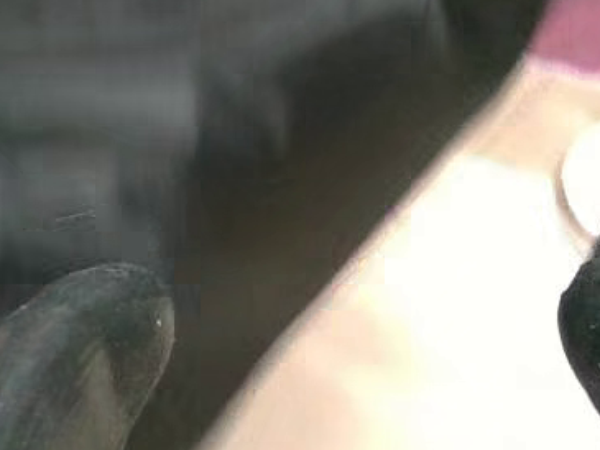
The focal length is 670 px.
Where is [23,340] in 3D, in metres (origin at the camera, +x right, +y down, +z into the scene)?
(-0.029, 0.012, 0.069)

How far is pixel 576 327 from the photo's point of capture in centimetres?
9.7

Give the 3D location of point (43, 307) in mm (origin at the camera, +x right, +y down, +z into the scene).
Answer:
(-29, 9, 76)

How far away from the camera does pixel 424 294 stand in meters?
0.83

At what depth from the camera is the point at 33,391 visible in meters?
0.07

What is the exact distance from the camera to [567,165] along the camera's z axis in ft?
3.02

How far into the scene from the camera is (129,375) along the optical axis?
83mm

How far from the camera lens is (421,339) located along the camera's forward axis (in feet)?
2.62

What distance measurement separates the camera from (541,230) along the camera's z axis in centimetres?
87.0

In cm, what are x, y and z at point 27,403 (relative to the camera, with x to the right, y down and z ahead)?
(-2.7, 1.7, 6.4)

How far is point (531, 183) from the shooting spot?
0.93m

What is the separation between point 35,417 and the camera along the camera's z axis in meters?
0.06

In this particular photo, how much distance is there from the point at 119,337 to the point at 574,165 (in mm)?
935
